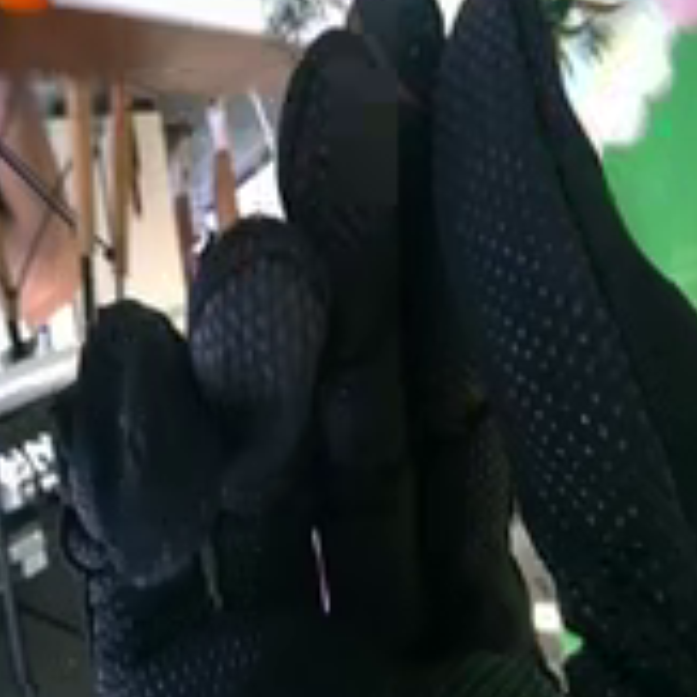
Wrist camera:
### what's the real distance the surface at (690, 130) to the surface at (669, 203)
The real-world distance between the surface at (690, 130) and the surface at (669, 203) is approximately 3.7 inches.

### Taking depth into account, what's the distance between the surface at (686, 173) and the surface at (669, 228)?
The distance from the surface at (686, 173) to the surface at (669, 228) is 2.9 inches.

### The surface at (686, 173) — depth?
The distance from the camera to the surface at (686, 173) is 42.3 inches.

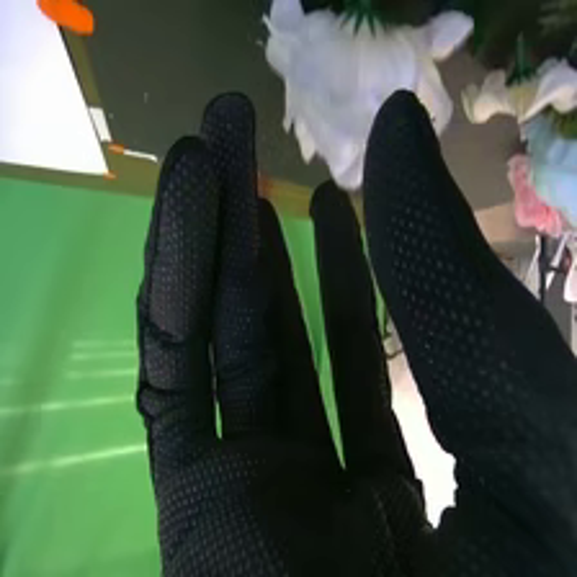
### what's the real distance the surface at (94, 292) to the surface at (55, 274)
The real-world distance between the surface at (94, 292) and the surface at (55, 274) is approximately 4.5 inches.

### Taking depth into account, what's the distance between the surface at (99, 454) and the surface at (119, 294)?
The distance from the surface at (99, 454) to the surface at (119, 294) is 12.9 inches.

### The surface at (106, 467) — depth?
The distance from the camera to the surface at (106, 467) is 41.2 inches.

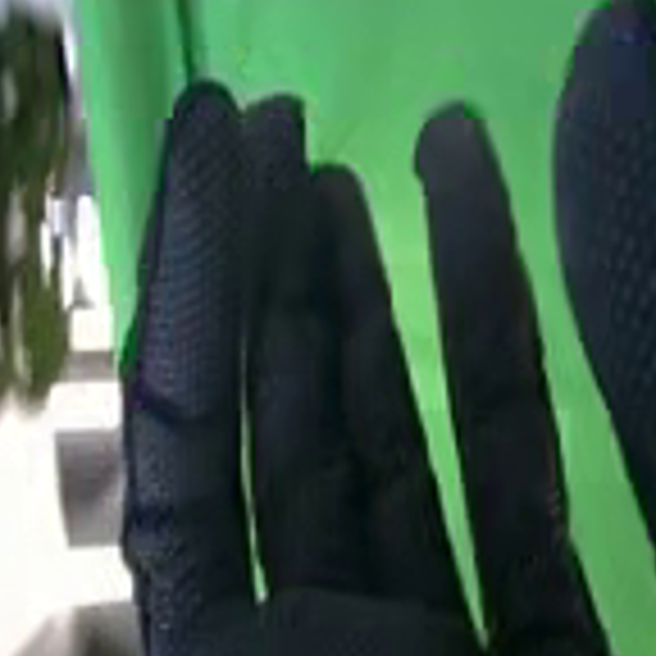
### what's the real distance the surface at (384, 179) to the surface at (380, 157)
The real-world distance between the surface at (384, 179) and the surface at (380, 157) is approximately 1.2 inches.

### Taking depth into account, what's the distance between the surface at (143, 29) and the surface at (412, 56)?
The distance from the surface at (143, 29) to the surface at (412, 56) is 24.1 inches.

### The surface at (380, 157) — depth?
The distance from the camera to the surface at (380, 157) is 47.5 inches.

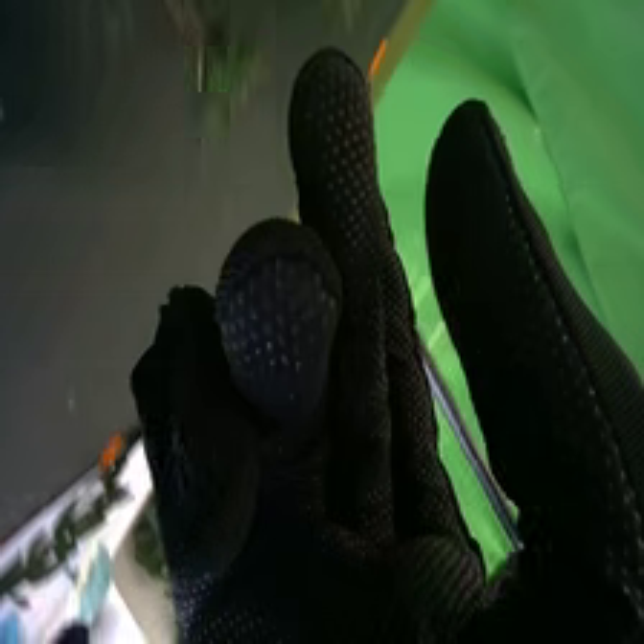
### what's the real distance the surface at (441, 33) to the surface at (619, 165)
The real-world distance between the surface at (441, 33) and the surface at (619, 165) is approximately 25.4 inches.

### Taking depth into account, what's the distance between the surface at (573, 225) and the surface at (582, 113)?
The distance from the surface at (573, 225) to the surface at (582, 113) is 8.4 inches.

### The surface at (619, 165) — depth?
The distance from the camera to the surface at (619, 165) is 42.6 inches.

